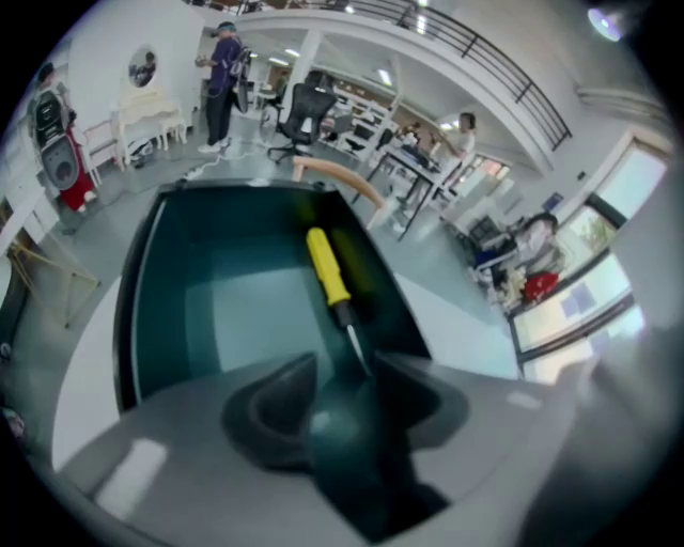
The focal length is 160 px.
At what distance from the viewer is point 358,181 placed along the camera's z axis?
1.786 feet

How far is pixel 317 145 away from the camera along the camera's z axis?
8.818 ft

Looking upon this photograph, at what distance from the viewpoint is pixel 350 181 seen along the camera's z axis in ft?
1.82

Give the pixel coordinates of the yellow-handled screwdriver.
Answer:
(327, 267)

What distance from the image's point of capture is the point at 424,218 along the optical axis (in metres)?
2.60

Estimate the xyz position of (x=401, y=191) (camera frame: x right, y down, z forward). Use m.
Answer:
(1.121, -1.599, 2.826)

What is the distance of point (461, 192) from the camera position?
13.413ft

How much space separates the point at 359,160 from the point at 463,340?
12.557 ft

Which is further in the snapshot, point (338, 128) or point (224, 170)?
point (338, 128)

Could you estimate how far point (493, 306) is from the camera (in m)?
2.08

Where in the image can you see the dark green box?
[231,311]

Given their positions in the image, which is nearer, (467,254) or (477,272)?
(477,272)

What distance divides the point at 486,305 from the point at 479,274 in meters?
0.51

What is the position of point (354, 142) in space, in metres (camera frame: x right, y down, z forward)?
(0.258, -3.072, 3.145)

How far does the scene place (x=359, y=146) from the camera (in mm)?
3180

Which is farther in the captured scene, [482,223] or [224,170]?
[482,223]

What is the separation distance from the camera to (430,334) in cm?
19.3

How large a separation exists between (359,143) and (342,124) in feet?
2.95

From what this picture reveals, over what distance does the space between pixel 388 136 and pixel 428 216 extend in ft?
9.72
